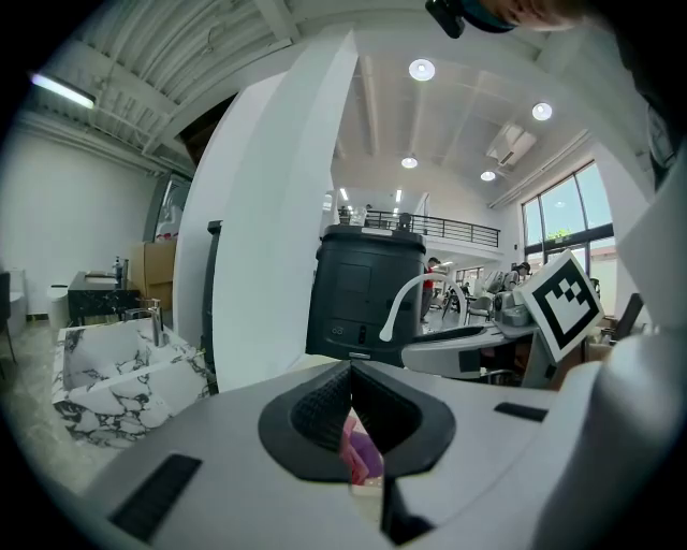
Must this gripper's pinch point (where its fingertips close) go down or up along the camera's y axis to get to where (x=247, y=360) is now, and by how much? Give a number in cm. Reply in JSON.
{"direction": "down", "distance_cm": 17.0}

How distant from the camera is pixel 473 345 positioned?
4.30 inches

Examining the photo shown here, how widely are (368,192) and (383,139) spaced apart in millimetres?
2012

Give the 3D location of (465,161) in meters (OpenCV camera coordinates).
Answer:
(4.039, -3.953, 4.066)

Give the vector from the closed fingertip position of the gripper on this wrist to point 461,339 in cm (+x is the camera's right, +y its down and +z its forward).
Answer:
(9.9, 0.5, 1.8)

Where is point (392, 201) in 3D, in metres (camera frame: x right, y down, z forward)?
(1.753, -2.918, 5.730)

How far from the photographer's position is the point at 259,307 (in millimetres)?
363

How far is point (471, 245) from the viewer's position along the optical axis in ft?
16.484

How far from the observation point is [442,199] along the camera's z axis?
511.2cm

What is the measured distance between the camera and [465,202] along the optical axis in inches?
193.77

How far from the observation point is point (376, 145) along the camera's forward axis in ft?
15.522

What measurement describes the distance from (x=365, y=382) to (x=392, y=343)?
2.255ft

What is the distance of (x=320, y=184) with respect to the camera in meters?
0.510

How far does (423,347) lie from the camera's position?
14.0 centimetres

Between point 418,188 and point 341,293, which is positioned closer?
point 341,293

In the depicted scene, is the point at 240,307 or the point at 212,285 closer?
the point at 240,307

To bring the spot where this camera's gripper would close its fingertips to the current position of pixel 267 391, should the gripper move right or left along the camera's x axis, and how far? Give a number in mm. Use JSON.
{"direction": "left", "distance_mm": 43}

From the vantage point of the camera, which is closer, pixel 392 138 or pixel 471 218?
pixel 392 138

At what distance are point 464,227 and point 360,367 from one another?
6889 millimetres

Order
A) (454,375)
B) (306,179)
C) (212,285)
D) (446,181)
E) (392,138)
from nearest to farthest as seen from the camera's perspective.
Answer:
(454,375)
(306,179)
(212,285)
(392,138)
(446,181)

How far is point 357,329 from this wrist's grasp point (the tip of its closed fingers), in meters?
0.629

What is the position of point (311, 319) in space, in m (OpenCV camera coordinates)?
(-0.165, 0.201, 0.756)

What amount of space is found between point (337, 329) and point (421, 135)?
19.995 ft

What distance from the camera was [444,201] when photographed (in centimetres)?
511.0

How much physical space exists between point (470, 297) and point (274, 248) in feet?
13.208

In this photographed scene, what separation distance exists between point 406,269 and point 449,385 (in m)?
0.686

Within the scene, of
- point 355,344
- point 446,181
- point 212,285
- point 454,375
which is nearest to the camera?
point 454,375
